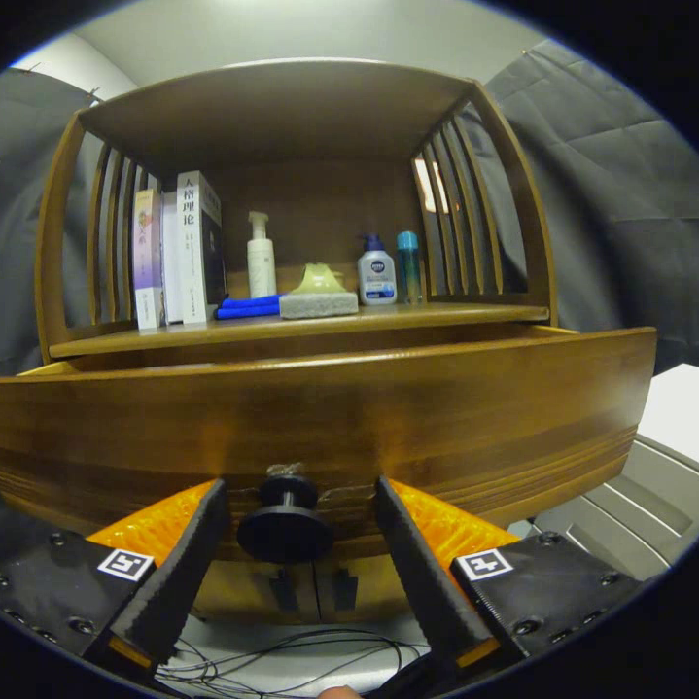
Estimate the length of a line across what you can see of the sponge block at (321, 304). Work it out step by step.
Actual span ≈ 7.0 cm
Edges: (279, 306), (357, 304)
Span in pixels = √((357 − 279)² + (306 − 304)²) = 78 px
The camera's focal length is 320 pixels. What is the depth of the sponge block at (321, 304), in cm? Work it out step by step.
Depth = focal length × actual span / span in pixels = 320 × 7.0 / 78 = 28.7 cm
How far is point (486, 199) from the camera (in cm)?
31.6
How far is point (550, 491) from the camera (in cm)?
15.1
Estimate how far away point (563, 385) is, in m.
0.138
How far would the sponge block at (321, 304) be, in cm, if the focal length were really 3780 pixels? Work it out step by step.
Depth = focal length × actual span / span in pixels = 3780 × 7.0 / 78 = 339.2 cm
